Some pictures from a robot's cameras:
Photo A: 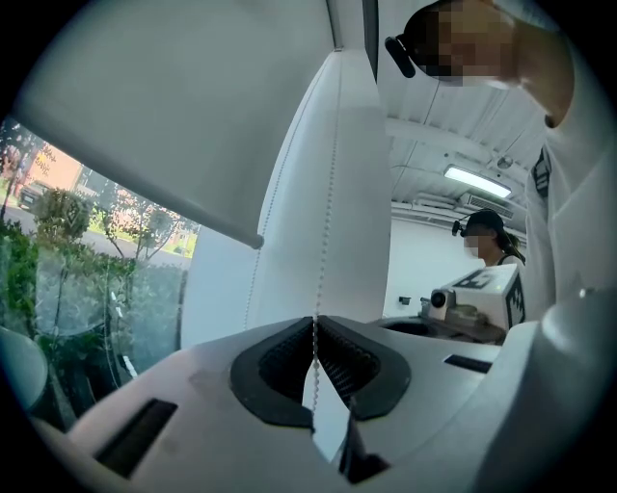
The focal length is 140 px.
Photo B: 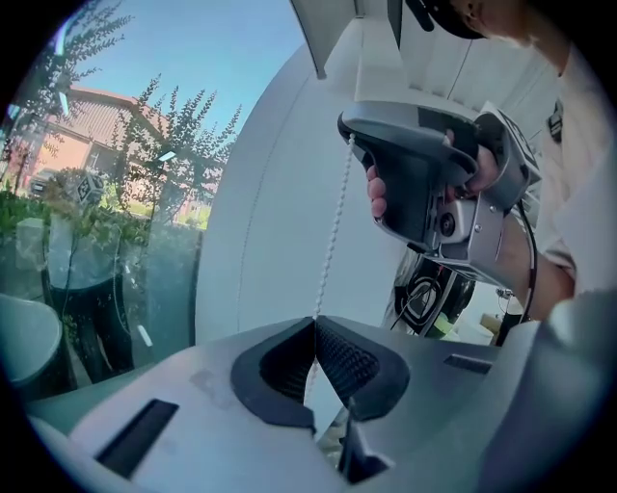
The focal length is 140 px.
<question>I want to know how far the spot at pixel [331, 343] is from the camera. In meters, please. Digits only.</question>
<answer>0.08</answer>
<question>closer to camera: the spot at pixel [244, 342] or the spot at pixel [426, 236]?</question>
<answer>spot at pixel [244, 342]</answer>
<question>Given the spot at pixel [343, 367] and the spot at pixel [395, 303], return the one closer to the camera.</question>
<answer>spot at pixel [343, 367]</answer>
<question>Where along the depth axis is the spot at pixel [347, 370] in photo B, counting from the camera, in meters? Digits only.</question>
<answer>0.07</answer>
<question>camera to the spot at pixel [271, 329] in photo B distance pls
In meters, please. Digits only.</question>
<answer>0.08</answer>
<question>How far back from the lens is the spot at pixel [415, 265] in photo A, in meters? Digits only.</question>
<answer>2.22</answer>
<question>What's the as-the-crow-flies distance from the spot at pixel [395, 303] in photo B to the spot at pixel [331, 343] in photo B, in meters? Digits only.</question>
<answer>0.61</answer>
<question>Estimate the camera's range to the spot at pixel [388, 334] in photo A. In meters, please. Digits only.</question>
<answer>0.07</answer>
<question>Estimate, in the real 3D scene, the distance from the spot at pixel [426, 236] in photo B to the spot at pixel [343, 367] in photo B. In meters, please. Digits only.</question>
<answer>0.12</answer>
